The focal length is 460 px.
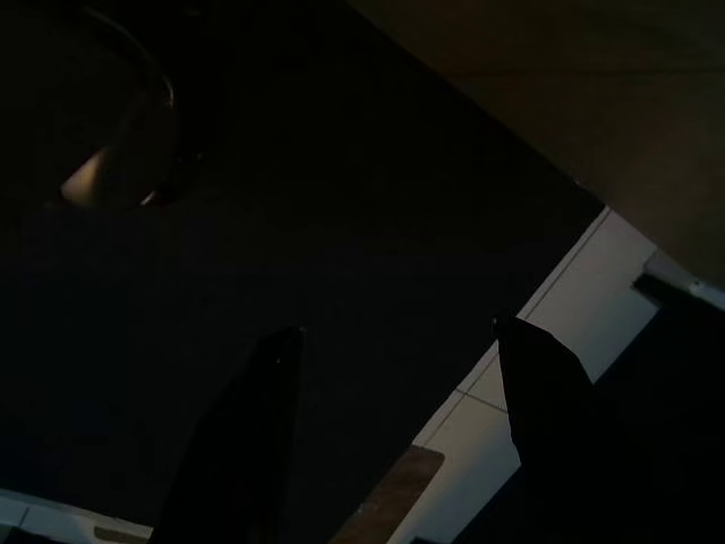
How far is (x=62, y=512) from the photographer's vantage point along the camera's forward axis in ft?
2.90

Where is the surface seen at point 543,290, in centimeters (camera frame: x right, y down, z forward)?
(28.5, 4.4, 72.6)

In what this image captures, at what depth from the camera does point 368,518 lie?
3.078 feet

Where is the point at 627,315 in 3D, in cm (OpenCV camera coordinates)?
(47.6, 9.5, 82.5)

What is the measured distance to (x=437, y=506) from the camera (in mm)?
1018

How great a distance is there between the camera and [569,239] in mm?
699

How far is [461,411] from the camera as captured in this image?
916 millimetres

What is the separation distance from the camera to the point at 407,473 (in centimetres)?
95.3

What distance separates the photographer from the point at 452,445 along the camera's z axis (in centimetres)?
93.4

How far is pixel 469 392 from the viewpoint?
32.42 inches

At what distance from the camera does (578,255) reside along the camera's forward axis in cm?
73.3

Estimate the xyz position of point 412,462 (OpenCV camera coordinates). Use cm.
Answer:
(10.2, 41.3, 94.2)
